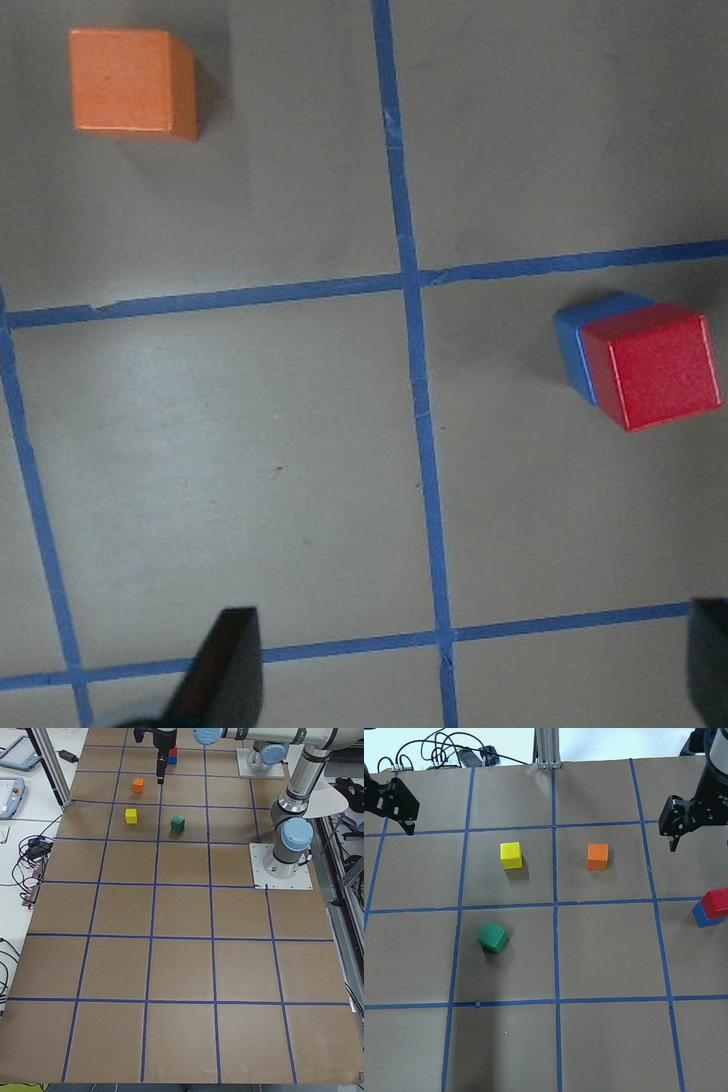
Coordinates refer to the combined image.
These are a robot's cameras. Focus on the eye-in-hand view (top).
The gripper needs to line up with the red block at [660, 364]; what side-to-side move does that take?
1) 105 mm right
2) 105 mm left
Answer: 1) 105 mm right
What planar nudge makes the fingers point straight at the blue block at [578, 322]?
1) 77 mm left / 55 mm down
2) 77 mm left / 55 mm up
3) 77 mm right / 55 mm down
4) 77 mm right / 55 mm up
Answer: 4) 77 mm right / 55 mm up
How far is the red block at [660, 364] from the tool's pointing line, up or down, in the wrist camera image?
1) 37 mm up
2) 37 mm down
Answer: 1) 37 mm up
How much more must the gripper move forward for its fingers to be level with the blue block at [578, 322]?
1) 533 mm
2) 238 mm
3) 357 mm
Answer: 2) 238 mm
